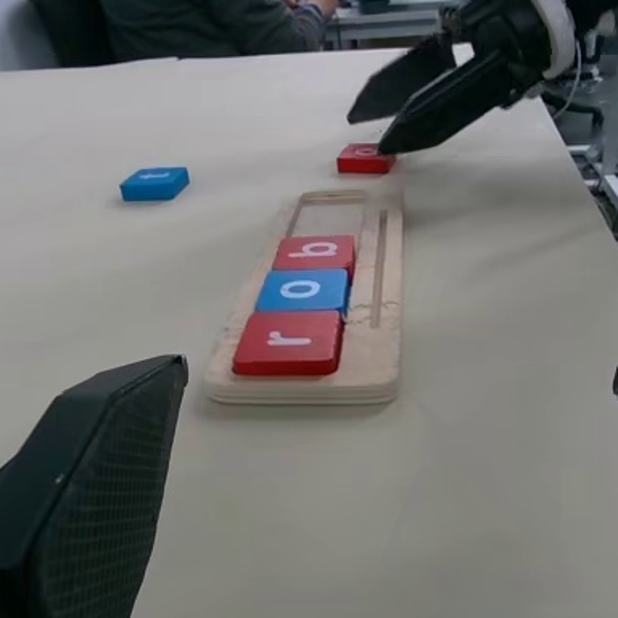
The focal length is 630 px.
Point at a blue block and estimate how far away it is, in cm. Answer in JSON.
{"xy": [153, 184], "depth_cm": 34.9}
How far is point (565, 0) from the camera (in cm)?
28.9
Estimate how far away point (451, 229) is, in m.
0.293
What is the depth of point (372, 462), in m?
0.174
